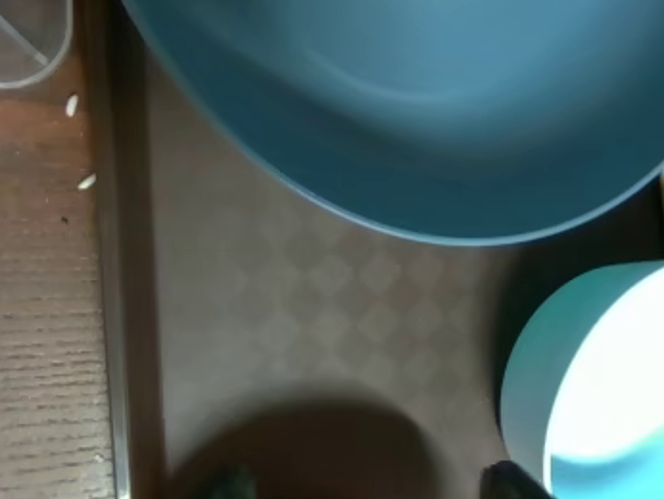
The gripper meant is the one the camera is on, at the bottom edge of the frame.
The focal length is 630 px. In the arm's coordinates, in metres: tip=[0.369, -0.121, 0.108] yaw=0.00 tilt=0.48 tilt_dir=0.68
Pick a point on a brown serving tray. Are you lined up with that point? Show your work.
Brown serving tray: pixel (311, 332)
Going straight down, the gripper lands at: (226, 325)
Offset right in the picture: about 0.029 m
Offset up in the picture: about -0.005 m
Picture right, in the arm's axes = (cos(yaw), sin(yaw)) = (cos(0.00), sin(0.00)) = (1.000, 0.000)
Picture up, in the arm's axes = (-sin(yaw), cos(yaw)) = (0.000, 1.000)
Move = offset right * picture right + offset up * picture up = 0.029 * (1.000, 0.000) + (-0.005) * (0.000, 1.000) = (0.029, -0.005) m
Goal = tip + move = (0.369, -0.121) + (0.029, -0.005) = (0.398, -0.126) m
Distance to move = sqrt(0.029^2 + (-0.005)^2) = 0.029 m
Lined up (within 0.02 m)? 0.029 >= 0.02, so no
